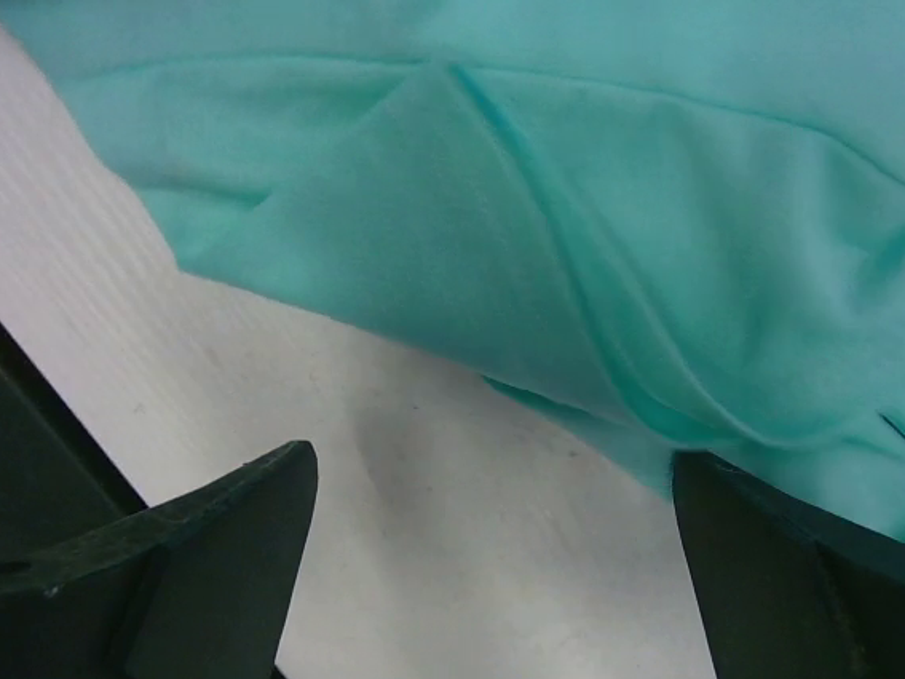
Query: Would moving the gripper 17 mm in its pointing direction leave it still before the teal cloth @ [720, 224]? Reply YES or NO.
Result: YES
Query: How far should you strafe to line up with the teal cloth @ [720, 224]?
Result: 5.0 cm right
